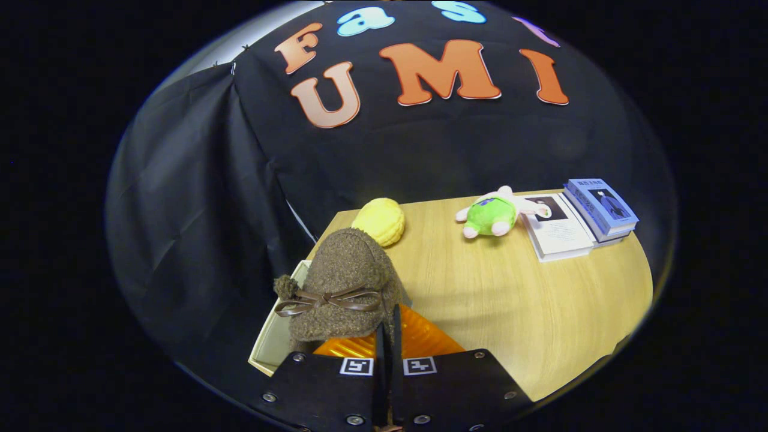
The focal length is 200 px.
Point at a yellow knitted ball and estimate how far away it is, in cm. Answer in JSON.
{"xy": [380, 221], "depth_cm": 52.4}
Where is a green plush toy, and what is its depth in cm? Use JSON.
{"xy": [495, 212], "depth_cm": 40.3}
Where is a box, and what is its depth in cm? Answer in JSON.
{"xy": [272, 341], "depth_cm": 24.1}
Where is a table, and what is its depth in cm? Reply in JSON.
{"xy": [509, 300], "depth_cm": 31.8}
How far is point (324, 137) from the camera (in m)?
0.735
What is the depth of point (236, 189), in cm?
71.3
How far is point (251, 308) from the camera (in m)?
0.709
